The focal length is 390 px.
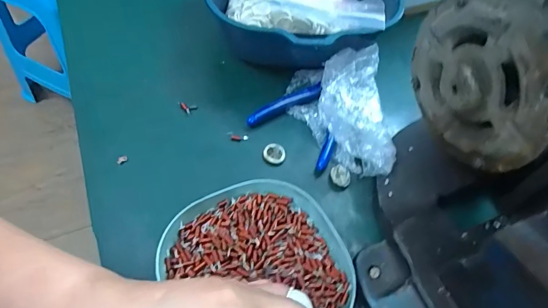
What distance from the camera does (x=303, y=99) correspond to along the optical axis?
1.303 feet

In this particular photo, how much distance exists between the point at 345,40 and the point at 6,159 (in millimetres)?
1226

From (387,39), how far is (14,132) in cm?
125.9

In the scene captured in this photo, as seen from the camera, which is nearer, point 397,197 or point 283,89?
point 397,197

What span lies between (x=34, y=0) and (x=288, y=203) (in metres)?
0.931

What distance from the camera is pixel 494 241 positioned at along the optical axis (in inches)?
8.61

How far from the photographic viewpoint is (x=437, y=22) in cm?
28.6

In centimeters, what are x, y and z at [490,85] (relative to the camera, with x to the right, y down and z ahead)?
(14.5, -4.6, 26.2)

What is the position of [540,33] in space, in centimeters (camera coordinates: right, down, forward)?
(15.0, -6.8, 22.0)

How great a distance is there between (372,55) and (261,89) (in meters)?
0.119

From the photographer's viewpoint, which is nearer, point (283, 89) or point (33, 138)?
point (283, 89)

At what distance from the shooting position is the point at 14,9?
3.716 feet

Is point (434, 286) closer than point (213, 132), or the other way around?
point (434, 286)

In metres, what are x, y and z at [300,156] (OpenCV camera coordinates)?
(0.026, 0.002, 0.375)

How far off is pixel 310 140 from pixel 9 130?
1.259 meters

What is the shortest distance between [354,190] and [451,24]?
0.160 m

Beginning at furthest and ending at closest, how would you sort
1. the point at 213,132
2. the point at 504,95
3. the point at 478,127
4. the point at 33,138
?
the point at 33,138
the point at 213,132
the point at 478,127
the point at 504,95

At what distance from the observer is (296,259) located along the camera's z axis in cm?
30.3

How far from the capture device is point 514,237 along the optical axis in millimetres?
215

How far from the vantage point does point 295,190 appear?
32.1 centimetres

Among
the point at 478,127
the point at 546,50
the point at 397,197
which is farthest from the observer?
the point at 397,197

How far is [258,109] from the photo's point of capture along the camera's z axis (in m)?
0.382

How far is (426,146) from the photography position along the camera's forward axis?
1.199 ft
